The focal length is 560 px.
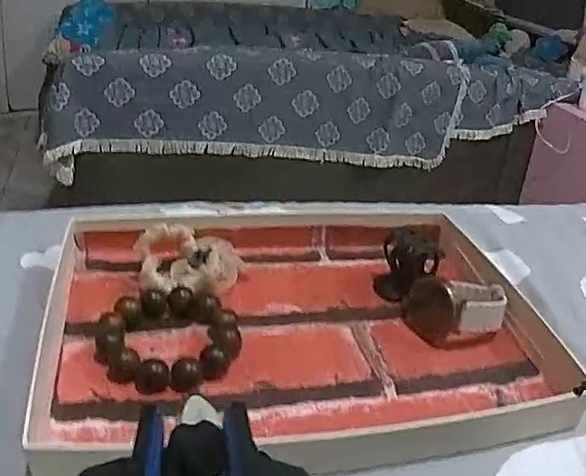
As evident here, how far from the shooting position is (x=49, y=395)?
0.946 ft

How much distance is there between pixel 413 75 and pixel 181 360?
5.199 feet

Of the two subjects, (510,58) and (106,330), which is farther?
(510,58)

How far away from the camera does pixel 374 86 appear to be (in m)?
1.689

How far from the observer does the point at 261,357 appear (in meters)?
0.357

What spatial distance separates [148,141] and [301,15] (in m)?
2.140

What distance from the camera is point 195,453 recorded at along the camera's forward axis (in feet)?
0.360

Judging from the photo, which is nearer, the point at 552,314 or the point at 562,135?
the point at 552,314

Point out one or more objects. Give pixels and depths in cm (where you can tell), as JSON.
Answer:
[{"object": "watch", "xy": [449, 308], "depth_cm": 37.5}, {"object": "brown bead bracelet", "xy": [171, 335]}, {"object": "cream bracelet", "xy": [188, 254]}, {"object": "tray", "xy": [278, 450]}, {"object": "bed", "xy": [278, 104], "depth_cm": 161.7}]

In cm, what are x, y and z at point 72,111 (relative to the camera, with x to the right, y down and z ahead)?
(-59.2, -35.5, 141.5)

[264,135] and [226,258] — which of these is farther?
[264,135]

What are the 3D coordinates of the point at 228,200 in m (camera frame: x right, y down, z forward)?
(-0.198, -0.116, 1.713)

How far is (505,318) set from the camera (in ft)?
1.360

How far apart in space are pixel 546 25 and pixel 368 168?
2.040 metres

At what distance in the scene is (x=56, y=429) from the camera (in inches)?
10.92

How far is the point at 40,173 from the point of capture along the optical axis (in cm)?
242.8

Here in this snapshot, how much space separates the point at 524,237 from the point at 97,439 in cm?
46.5

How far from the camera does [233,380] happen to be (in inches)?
13.17
